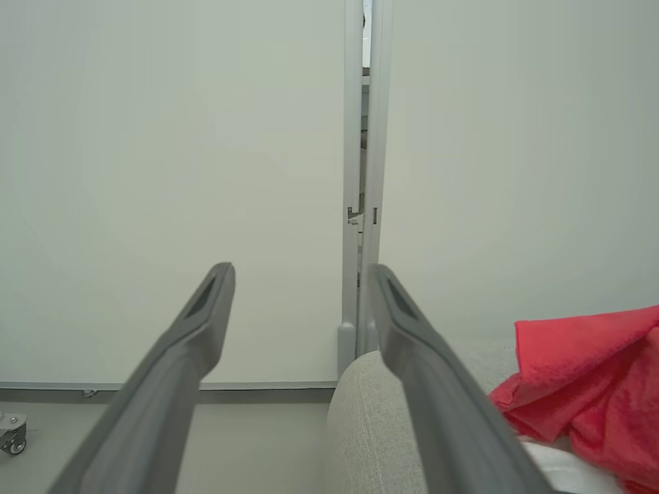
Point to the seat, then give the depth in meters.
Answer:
(358,412), 0.402 meters

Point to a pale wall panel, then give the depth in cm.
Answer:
(125, 172), 63.9 cm

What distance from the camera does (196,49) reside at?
594 millimetres

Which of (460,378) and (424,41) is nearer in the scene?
(460,378)

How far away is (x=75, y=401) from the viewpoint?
2.639 ft

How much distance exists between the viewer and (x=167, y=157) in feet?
2.105

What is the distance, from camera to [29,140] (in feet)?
1.967

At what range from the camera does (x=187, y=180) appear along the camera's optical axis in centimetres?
65.8

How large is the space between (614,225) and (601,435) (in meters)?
0.683

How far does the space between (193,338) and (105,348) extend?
86.0 cm

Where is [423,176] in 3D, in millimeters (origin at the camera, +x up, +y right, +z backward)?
(142, 187, -705)

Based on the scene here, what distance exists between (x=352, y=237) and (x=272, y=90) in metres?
0.334

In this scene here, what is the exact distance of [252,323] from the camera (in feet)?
2.489

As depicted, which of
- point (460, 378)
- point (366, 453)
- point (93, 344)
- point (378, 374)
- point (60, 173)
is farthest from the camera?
point (93, 344)

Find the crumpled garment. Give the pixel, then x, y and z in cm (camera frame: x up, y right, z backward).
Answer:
(618, 383), at (-10.0, 21.1, -26.4)

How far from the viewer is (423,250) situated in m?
0.747

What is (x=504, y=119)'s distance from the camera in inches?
27.18

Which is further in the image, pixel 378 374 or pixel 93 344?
pixel 93 344

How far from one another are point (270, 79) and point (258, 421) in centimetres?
75.4

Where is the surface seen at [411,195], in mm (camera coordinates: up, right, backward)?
(106, 164, -713)
